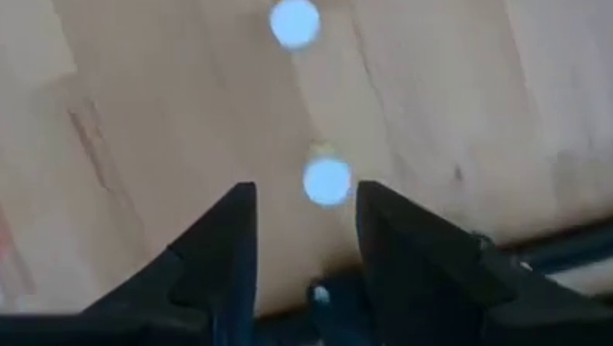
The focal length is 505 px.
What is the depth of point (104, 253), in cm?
36.9
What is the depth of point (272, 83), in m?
0.341
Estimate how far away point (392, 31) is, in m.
0.330
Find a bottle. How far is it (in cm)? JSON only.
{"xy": [328, 181], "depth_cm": 28.3}
